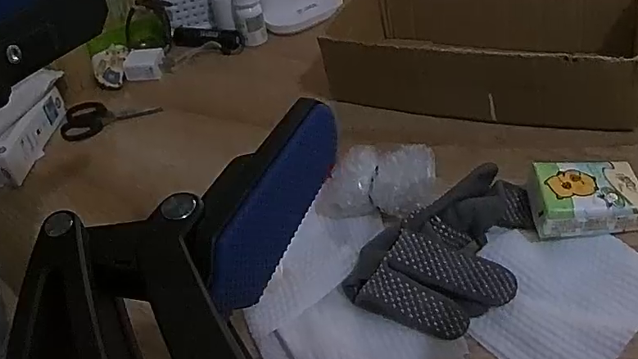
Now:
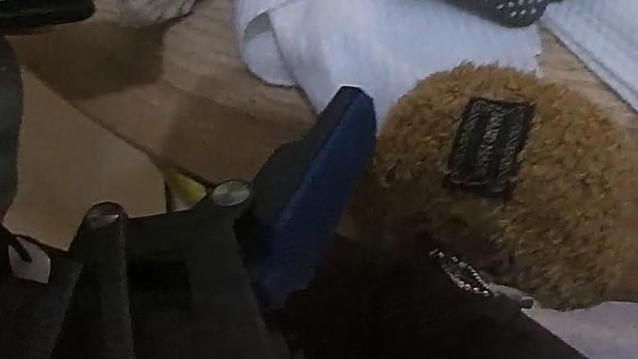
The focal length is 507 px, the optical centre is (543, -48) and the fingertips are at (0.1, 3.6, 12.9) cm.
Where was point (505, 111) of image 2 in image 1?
out of view
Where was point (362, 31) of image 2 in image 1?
[349, 349]
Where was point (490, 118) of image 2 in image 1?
out of view
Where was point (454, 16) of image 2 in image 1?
[407, 333]
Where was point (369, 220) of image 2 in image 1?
out of view
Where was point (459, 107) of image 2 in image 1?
out of view
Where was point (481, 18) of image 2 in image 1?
[426, 334]
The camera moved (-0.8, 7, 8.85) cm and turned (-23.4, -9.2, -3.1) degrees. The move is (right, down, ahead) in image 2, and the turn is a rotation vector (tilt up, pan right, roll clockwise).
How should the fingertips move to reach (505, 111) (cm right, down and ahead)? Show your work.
Same point in image 1: out of view, so can't triangulate
Depth ≈ 11.6 cm
Right of the camera ≈ -0.9 cm
Down from the camera ≈ 3.8 cm
Offset = (right, down, depth) − fingertips = (-0.9, 3.8, 11.6) − (0.1, 3.6, 12.9) = (-1.0, 0.2, -1.3) cm
Between the fingers? yes
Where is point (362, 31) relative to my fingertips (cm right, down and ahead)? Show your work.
Same point in image 1: (349, 349)
Lens distortion: too large to triangulate
Depth ≈ 15.9 cm
Right of the camera ≈ -6.0 cm
Down from the camera ≈ 2.6 cm
Offset = (right, down, depth) − fingertips = (-6.0, 2.6, 15.9) − (0.1, 3.6, 12.9) = (-6.1, -1.0, 3.0) cm
Between the fingers? no
